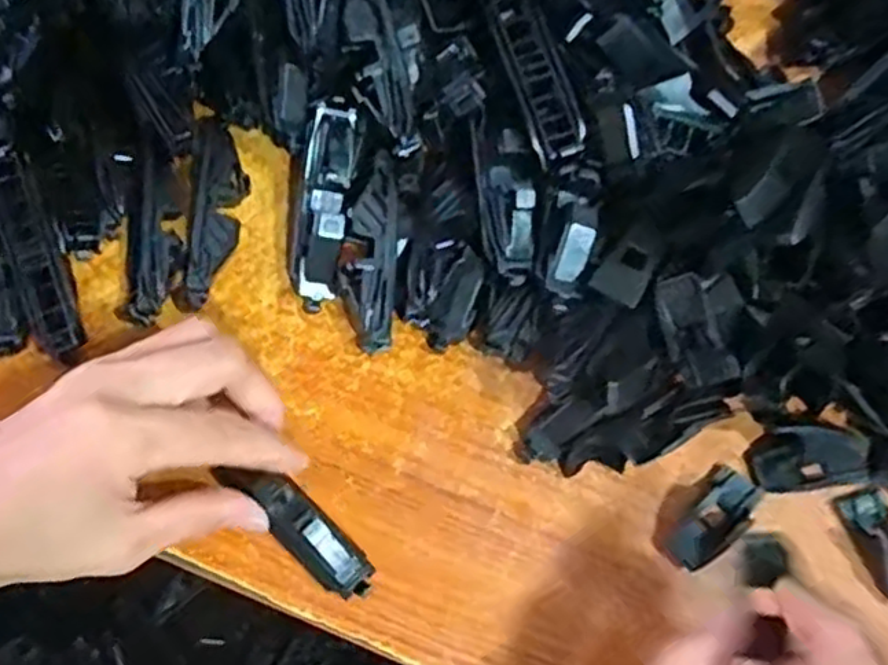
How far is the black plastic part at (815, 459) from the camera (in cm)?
30.7
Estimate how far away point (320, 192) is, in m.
0.32
